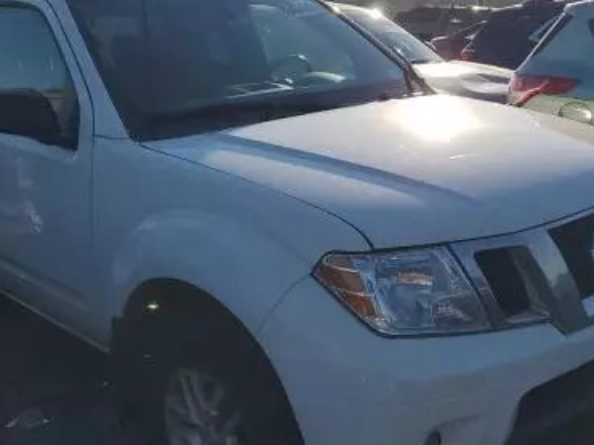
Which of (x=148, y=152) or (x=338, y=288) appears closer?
(x=338, y=288)

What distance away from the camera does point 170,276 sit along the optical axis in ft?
8.71

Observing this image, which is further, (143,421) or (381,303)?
(143,421)

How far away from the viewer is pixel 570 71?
4.89 meters

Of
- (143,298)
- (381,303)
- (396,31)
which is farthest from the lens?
(396,31)

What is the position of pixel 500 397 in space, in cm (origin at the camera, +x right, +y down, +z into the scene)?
(52, 45, 227)

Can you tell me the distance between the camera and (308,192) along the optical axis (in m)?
2.45

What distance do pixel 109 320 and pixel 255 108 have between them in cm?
94

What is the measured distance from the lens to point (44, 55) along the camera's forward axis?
3483mm

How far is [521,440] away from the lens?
7.79 feet

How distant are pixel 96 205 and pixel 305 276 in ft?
3.53

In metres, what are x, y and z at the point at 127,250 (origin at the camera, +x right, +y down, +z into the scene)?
(-0.56, 0.09, 2.87)

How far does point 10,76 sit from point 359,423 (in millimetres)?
2356

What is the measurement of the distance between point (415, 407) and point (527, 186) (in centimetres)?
76

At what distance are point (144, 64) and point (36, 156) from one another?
574 mm

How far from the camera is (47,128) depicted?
3210mm

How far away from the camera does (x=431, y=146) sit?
2.83 metres

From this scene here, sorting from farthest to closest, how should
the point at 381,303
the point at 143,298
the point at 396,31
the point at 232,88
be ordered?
the point at 396,31 → the point at 232,88 → the point at 143,298 → the point at 381,303

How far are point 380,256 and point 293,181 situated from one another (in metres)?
0.39

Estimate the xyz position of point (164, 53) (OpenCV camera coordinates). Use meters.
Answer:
(-0.51, -0.65, 3.34)

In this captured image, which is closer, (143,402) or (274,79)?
(143,402)

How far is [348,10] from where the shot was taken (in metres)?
8.83

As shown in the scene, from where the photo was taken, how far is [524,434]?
7.79ft
